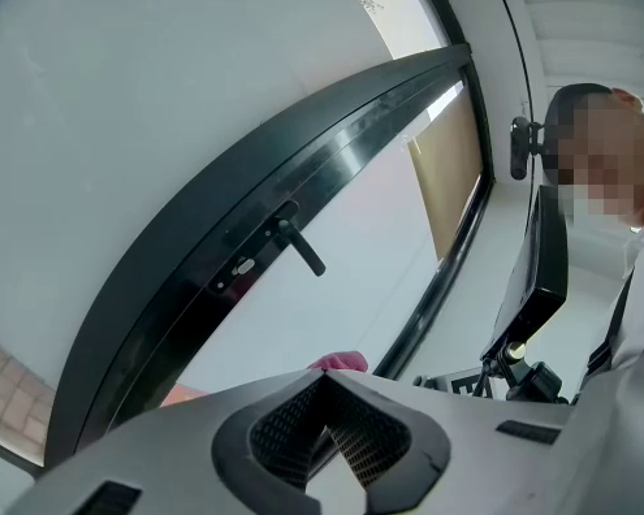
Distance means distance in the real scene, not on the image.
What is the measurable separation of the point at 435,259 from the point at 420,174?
0.433m

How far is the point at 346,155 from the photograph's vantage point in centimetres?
35.5

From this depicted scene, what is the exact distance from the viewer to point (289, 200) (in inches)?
12.26

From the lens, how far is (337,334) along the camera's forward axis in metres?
0.558

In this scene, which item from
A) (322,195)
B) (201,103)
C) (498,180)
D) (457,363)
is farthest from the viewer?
(498,180)

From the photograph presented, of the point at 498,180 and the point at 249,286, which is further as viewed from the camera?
the point at 498,180

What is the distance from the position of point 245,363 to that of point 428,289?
85.7 centimetres

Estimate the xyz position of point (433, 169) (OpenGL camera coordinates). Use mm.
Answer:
(443, 355, -683)

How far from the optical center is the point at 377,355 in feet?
2.425

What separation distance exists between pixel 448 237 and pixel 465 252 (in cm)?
19.4

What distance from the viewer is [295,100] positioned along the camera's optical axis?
312 mm

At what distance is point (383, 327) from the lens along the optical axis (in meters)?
0.709

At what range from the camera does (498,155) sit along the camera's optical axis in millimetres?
1020

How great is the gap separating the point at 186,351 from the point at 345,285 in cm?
39.7

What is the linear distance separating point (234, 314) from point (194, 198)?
22.9 cm

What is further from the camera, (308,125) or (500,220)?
(500,220)

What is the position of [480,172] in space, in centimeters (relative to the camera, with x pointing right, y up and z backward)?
(112.5, 62.2, -110.7)

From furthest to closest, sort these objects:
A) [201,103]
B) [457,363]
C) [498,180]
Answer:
[498,180]
[457,363]
[201,103]

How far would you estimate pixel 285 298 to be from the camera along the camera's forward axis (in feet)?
1.371

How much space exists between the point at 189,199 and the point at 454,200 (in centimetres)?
108.9

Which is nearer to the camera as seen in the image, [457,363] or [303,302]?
[303,302]

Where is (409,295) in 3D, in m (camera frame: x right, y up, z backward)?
(0.371, -0.163, -0.782)

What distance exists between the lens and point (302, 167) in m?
0.301
